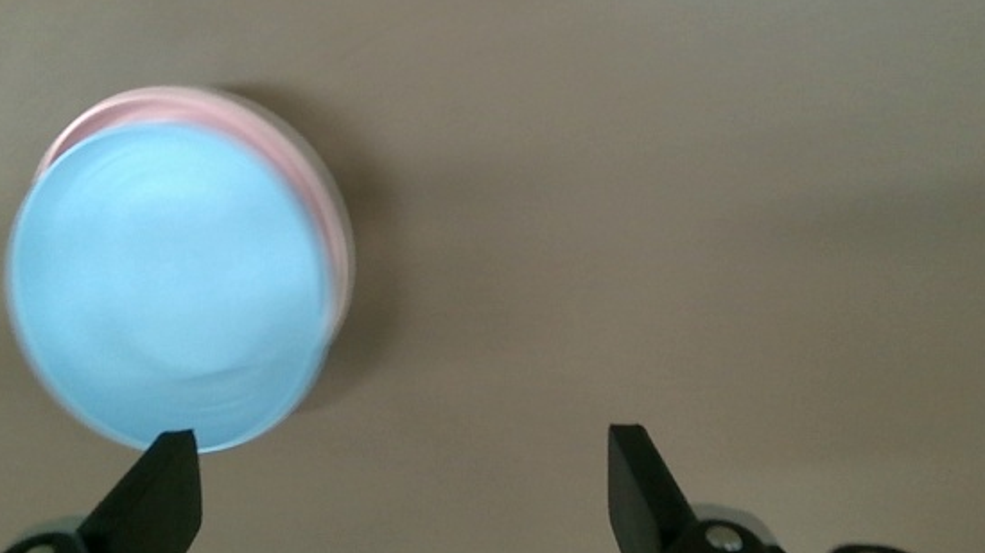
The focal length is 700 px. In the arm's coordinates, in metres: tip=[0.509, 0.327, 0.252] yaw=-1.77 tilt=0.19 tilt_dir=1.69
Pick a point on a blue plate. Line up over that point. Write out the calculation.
Blue plate: pixel (169, 284)
Going straight down, the gripper lands at: (505, 215)
Gap right in the image ≈ -0.179 m
Gap up in the image ≈ -0.031 m
Image right, in the arm's axes = (cos(yaw), sin(yaw)) = (cos(-1.77), sin(-1.77)) = (-0.198, -0.980)
Image up, in the arm's axes = (-sin(yaw), cos(yaw)) = (0.980, -0.198)
Move = gap right × image right + gap up × image up = -0.179 × (-0.198, -0.980) + (-0.031) × (0.980, -0.198) = (0.005, 0.182) m
New position = tip + move = (0.509, 0.327) + (0.005, 0.182) = (0.514, 0.509) m
Length of the move = √(0.005² + 0.182²) = 0.182 m
Already lined up (within 0.02 m)? 0.182 ≥ 0.02, so no
